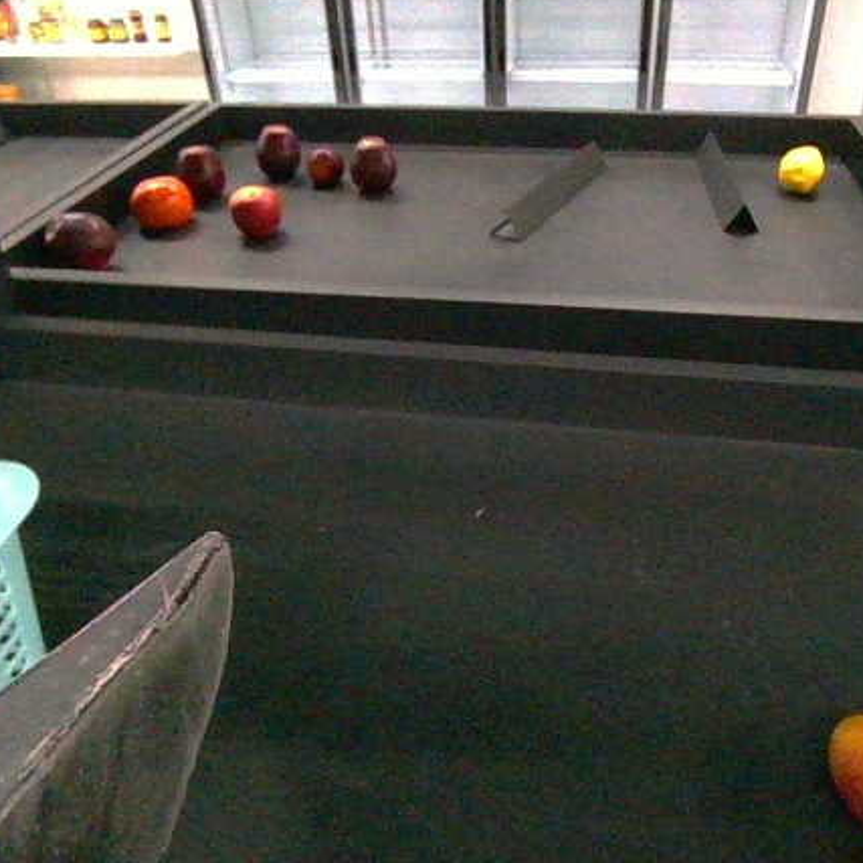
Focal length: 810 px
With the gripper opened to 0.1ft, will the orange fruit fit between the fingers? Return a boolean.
false

